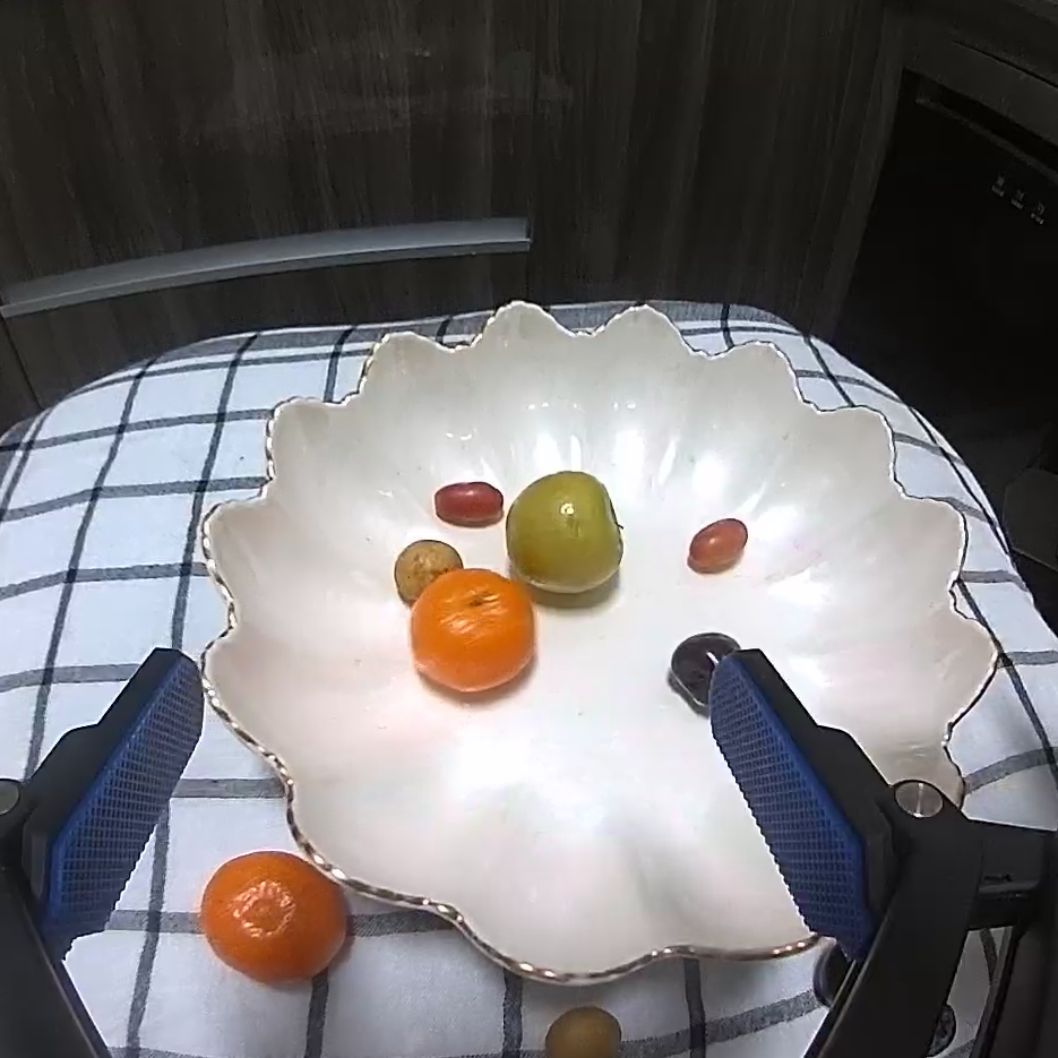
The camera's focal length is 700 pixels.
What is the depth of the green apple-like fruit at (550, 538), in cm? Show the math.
True size: about 4.5 cm
Edge pixels: (505, 538), (621, 538)
Size in pixels = 621 - 505 = 116 px
Distance = focal length * true size / size in pixels = 700 * 4.5 / 116 = 27.2 cm
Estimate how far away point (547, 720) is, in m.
0.24
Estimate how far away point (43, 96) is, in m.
0.50
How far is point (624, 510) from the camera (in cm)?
31.6
